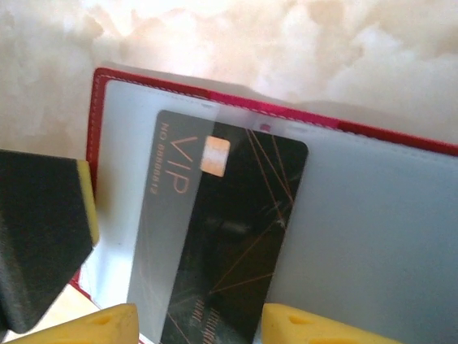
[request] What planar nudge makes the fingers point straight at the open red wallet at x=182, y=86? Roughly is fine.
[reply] left by 1 centimeter and up by 6 centimeters
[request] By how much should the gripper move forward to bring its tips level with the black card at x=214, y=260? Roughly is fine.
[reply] approx. 2 centimeters
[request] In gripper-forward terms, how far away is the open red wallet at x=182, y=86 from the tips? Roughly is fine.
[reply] approx. 5 centimeters
